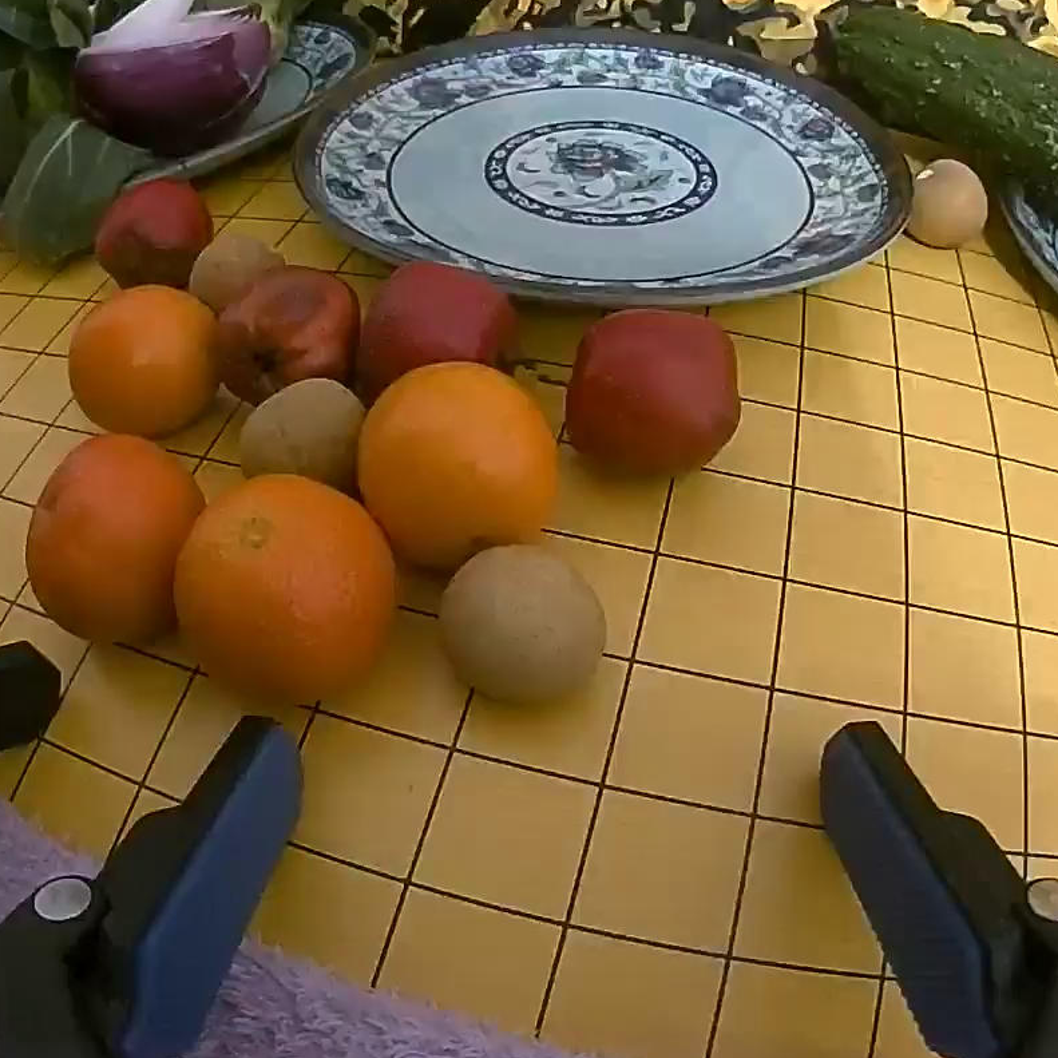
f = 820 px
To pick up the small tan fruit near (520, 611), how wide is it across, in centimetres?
2.4
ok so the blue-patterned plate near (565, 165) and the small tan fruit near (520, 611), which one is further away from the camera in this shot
blue-patterned plate
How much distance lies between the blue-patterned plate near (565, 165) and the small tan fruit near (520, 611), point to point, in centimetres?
16.1
